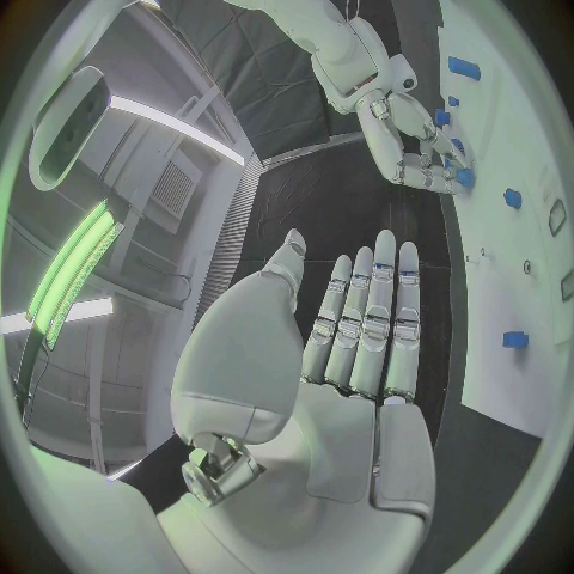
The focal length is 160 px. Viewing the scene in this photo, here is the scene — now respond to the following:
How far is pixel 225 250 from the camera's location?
147.4cm

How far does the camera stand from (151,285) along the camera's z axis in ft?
5.06

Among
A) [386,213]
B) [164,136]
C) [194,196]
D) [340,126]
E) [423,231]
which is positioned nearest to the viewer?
[423,231]

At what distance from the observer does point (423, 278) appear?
0.52m

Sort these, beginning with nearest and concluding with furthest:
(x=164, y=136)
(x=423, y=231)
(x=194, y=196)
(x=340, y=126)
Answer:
(x=423, y=231) → (x=340, y=126) → (x=164, y=136) → (x=194, y=196)

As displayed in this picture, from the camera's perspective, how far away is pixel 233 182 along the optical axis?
72.43 inches

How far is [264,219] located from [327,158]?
598 mm

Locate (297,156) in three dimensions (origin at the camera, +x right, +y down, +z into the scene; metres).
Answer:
(0.061, -0.905, 1.218)

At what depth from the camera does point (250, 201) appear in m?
1.45

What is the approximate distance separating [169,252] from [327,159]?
1977 mm

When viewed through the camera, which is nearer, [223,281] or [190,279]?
[223,281]

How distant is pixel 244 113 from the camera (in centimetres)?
100.5

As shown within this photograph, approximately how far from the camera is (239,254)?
1.31 metres

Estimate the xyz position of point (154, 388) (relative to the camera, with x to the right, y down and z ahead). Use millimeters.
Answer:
(-1657, 982, 1443)

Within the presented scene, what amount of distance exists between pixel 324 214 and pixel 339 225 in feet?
0.40

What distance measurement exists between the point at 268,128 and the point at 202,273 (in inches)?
51.50

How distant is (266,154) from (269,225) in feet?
2.06

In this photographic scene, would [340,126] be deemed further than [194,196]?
No

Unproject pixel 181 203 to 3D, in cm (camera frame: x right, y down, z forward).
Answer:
(-142.9, -88.9, 175.4)

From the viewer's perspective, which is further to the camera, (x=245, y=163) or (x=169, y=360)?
(x=245, y=163)

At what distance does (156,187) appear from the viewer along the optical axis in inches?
55.69

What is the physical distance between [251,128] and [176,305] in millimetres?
1730

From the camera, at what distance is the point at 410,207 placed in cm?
60.8
